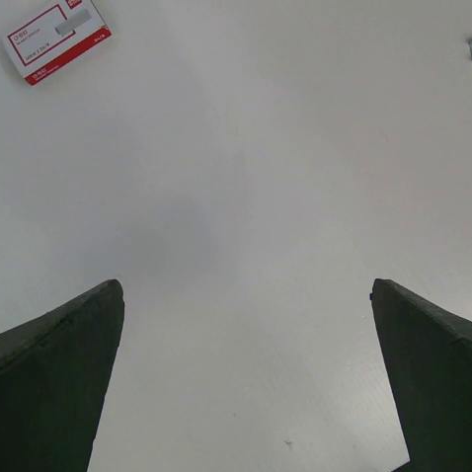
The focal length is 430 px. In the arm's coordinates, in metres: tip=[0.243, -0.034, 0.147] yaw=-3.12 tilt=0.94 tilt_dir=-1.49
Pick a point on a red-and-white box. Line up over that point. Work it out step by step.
Red-and-white box: at (67, 29)
Spot straight below the gripper: (267, 278)
Error right in the picture ≈ -0.136 m
Error up in the picture ≈ 0.172 m
Picture right, in the arm's axes = (cos(yaw), sin(yaw)) = (cos(-3.12), sin(-3.12)) = (-1.000, -0.022)
Picture up, in the arm's axes = (-sin(yaw), cos(yaw)) = (0.022, -1.000)
Move = error right × picture right + error up × picture up = -0.136 × (-1.000, -0.022) + 0.172 × (0.022, -1.000) = (0.140, -0.169) m
New position = tip + move = (0.243, -0.034) + (0.140, -0.169) = (0.383, -0.203) m
Length of the move = √(0.140² + (-0.169)²) = 0.219 m
Lined up before moving (within 0.02 m)? 0.219 ≥ 0.02, so no
